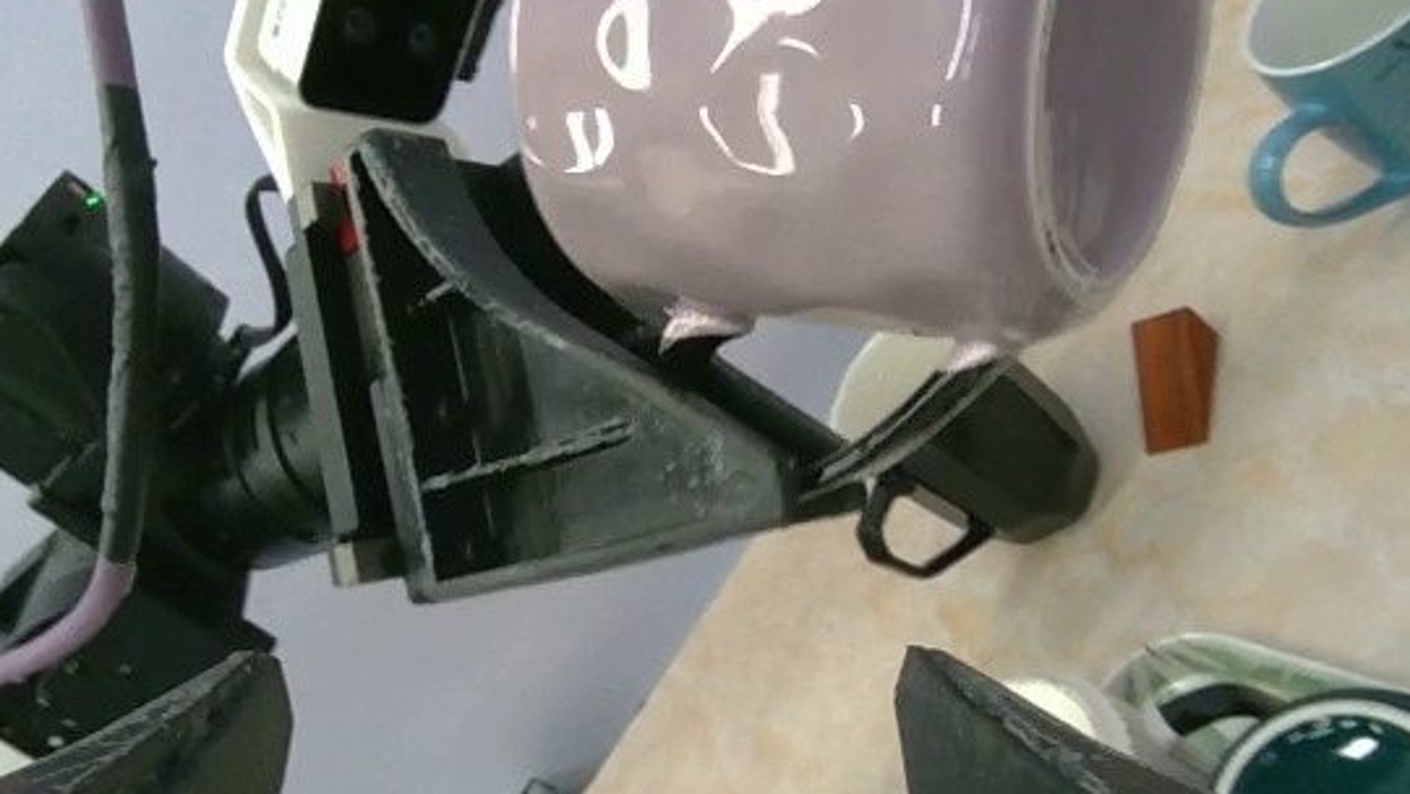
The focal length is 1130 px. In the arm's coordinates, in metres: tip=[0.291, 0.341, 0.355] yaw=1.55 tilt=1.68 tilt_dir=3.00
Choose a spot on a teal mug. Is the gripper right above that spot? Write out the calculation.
Teal mug: pixel (1393, 43)
Going straight down, the gripper lands: below the image
Error right in the image ≈ 0.169 m
Error up in the image ≈ 0.307 m
Image right, in the arm's axes = (cos(yaw), sin(yaw)) = (cos(1.55), sin(1.55)) = (0.021, 1.000)
Image up, in the arm's axes = (-sin(yaw), cos(yaw)) = (-1.000, 0.021)
Move = error right · image right + error up · image up = 0.169 · (0.021, 1.000) + 0.307 · (-1.000, 0.021) = (-0.303, 0.175) m
Target = tip + move = (0.291, 0.341) + (-0.303, 0.175) = (-0.012, 0.516) m
Length of the move = √((-0.303)² + 0.175²) = 0.350 m
Lined up (within 0.02 m)? 0.350 ≥ 0.02, so no
